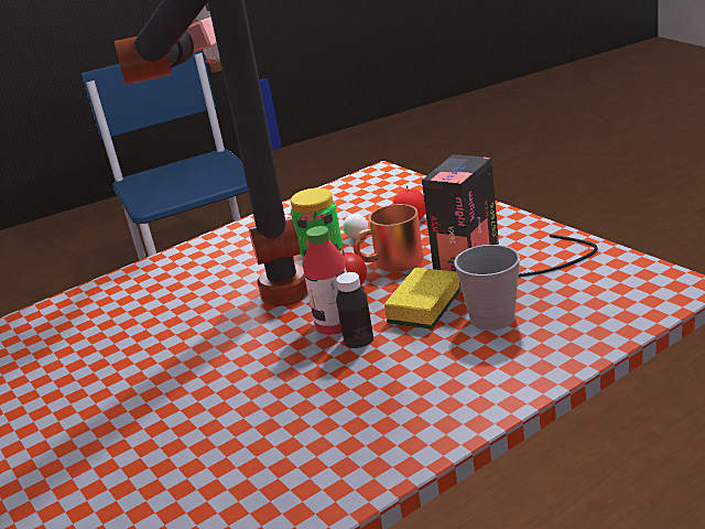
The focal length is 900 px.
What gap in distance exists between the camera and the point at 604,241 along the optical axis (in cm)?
138.0

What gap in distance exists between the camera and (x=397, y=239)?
1.372 m

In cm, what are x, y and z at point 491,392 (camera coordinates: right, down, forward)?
(16.9, 15.6, 108.8)

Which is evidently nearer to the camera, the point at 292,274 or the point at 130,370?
the point at 130,370

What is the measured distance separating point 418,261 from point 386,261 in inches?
2.00

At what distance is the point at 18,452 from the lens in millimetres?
1131

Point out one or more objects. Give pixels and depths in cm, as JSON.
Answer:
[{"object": "box", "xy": [459, 208], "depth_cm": 126.3}, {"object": "mug", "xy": [393, 239], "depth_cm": 137.2}, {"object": "sponge", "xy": [422, 298], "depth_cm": 125.0}]

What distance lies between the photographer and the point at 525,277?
1321 millimetres

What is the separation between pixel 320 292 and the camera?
4.045ft

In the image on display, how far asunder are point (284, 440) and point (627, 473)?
134.0 centimetres

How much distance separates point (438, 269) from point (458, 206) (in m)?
0.118

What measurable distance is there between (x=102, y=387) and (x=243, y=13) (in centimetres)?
53.8

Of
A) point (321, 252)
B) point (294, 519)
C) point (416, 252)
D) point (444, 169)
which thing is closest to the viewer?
point (294, 519)

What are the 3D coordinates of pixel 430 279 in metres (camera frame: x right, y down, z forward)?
(0.112, 0.021, 1.294)

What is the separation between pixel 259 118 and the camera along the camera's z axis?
120.9cm

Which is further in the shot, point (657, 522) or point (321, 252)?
point (657, 522)

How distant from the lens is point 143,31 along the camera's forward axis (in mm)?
1190

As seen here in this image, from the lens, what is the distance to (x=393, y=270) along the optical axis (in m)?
1.399
